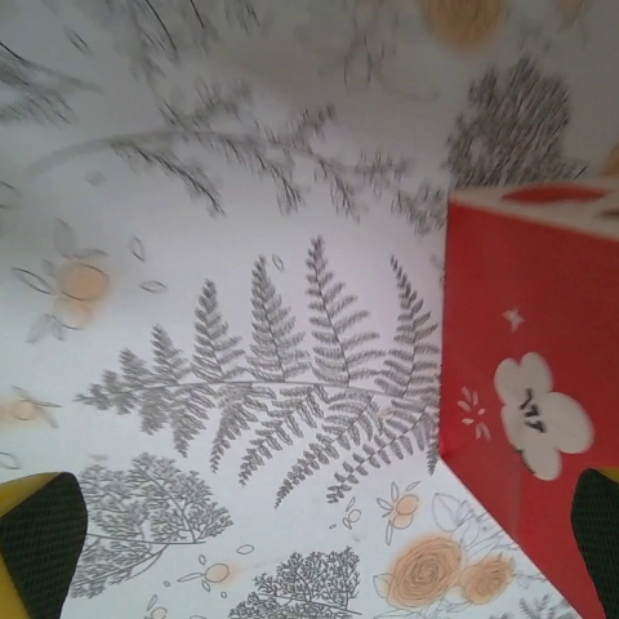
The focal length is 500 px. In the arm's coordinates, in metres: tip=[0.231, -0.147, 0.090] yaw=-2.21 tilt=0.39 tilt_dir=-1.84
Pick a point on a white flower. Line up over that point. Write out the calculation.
White flower: at (547, 424)
Going straight down, the gripper lands at: (237, 344)
Error right in the image ≈ 0.074 m
Error up in the image ≈ -0.014 m
Image right, in the arm's axes = (cos(yaw), sin(yaw)) = (cos(-2.21), sin(-2.21)) = (-0.597, -0.803)
Image up, in the arm's axes = (-sin(yaw), cos(yaw)) = (0.803, -0.597)
Move = error right × image right + error up × image up = 0.074 × (-0.597, -0.803) + (-0.014) × (0.803, -0.597) = (-0.055, -0.051) m
Goal = tip + move = (0.231, -0.147) + (-0.055, -0.051) = (0.176, -0.198) m
Length of the move = √((-0.055)² + (-0.051)²) = 0.075 m
Already lined up (within 0.02 m)? 0.075 ≥ 0.02, so no
